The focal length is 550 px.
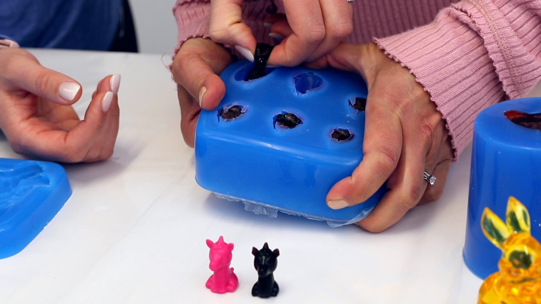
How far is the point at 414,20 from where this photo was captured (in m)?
0.78

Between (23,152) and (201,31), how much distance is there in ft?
0.90

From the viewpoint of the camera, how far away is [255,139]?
0.54 m

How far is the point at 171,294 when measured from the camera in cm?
48

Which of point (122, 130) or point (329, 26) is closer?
point (329, 26)

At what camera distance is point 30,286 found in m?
0.50

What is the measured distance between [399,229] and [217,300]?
21cm

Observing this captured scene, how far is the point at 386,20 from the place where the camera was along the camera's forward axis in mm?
798

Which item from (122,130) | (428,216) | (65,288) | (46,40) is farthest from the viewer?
(46,40)

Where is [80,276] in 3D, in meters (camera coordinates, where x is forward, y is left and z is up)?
(0.51, 0.17, -0.11)

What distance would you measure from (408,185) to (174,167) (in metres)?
0.30

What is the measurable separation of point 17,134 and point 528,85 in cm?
61

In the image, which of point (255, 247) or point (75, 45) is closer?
point (255, 247)

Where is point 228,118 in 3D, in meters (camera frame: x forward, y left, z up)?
(0.57, 0.04, 0.03)

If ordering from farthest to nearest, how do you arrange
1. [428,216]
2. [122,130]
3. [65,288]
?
1. [122,130]
2. [428,216]
3. [65,288]

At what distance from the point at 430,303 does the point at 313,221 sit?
16cm

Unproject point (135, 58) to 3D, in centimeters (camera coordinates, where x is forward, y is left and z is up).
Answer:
(100, 25, 17)

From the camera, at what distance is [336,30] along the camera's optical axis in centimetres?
58

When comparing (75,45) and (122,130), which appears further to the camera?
(75,45)

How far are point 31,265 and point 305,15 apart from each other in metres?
0.36

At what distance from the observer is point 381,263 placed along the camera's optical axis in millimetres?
511

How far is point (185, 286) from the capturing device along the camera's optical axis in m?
0.49

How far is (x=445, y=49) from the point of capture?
581 millimetres
